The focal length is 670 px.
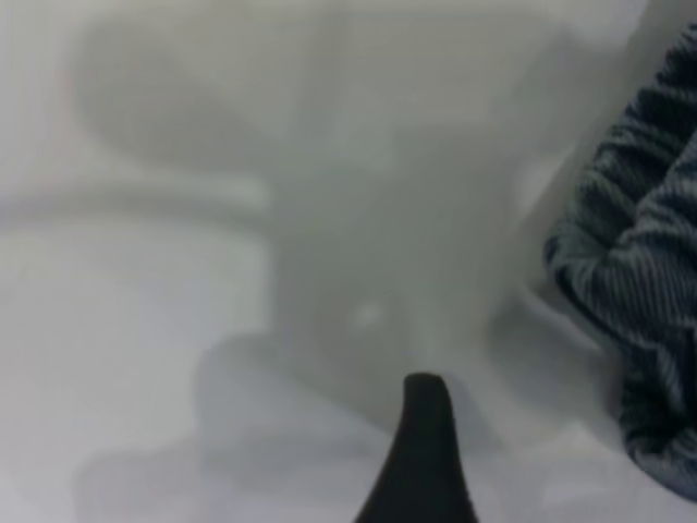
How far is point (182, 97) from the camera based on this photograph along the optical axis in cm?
11.9

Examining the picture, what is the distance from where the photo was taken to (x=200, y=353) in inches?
4.74

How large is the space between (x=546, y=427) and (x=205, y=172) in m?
0.08

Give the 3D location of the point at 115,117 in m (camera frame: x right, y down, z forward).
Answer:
(-0.042, -0.027, 0.117)

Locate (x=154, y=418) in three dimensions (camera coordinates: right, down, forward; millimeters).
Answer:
(-36, 27, 120)

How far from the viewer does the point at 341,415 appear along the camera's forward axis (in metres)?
0.12

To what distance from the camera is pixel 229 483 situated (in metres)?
0.12

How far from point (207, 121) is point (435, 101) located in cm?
4.2

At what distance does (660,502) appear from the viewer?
0.442 feet

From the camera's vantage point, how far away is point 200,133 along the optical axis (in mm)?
119

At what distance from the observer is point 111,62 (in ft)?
0.38

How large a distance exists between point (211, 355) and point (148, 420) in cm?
1.6

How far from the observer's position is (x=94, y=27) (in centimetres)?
11.6

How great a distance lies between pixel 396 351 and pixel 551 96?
5.7 cm

